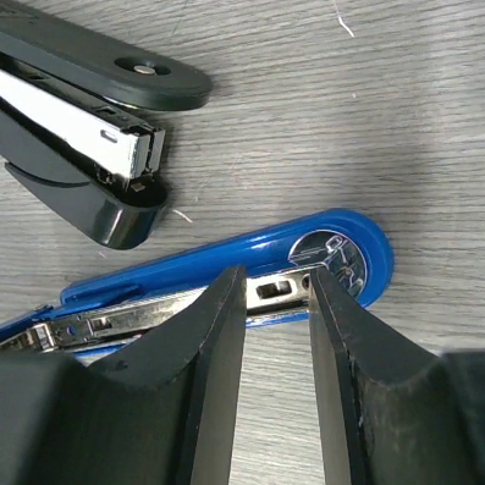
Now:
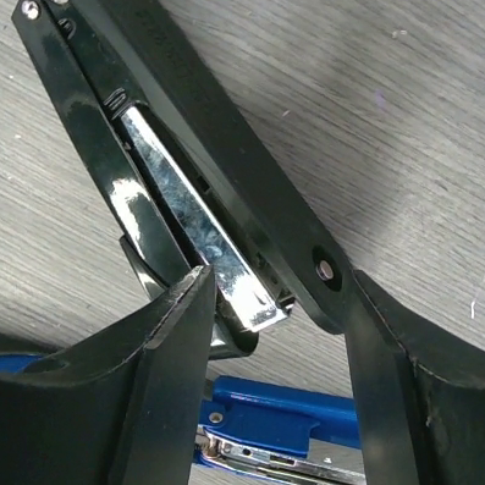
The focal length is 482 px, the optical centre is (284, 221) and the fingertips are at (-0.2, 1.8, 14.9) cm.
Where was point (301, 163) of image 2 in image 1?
[115, 18]
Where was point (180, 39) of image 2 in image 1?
out of view
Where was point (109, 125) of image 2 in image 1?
out of view
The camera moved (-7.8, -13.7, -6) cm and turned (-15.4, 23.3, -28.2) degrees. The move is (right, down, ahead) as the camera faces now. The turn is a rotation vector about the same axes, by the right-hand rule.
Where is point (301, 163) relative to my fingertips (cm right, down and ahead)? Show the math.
Match in image 1: (115, 18)
Lens distortion: small
Corrected for the turn = (115, 18) rotated by (15.4, -23.3, 28.2) degrees = (10, -386)
Shift in y = -386 − 163 = -549 px
Pixels from centre = -386 − 221 = -607 px
Depth = (focal length × move down − pixels from centre × move ahead) ÷ shift = (482 × (-13.7) − (-607) × (-6)) ÷ (-549) = (-6603.4 − 3642) ÷ (-549) = -10245.4 ÷ (-549) = 18.7 cm
Right of the camera = (x − centre x) × depth ÷ focal length = (301 − 284) × 18.7 ÷ 482 = 0.7 cm
Down from the camera = (y − centre y) × depth ÷ focal length = (163 − 221) × 18.7 ÷ 482 = -2.3 cm
From the fingertips = (right, down, depth) − fingertips = (0.7, -2.3, 18.7) − (-0.2, 1.8, 14.9) = (0.9, -4.1, 3.8) cm
Between the fingers? no
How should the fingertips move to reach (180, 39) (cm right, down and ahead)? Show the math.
Match in image 1: out of view, so can't triangulate
Estimated depth ≈ 16.5 cm
Right of the camera = (x − centre x) × depth ÷ focal length = (180 − 284) × 16.5 ÷ 482 = -3.6 cm
Down from the camera = (y − centre y) × depth ÷ focal length = (39 − 221) × 16.5 ÷ 482 = -6.2 cm
From the fingertips = (right, down, depth) − fingertips = (-3.6, -6.2, 16.5) − (-0.2, 1.8, 14.9) = (-3.4, -8.0, 1.6) cm
Between the fingers? no
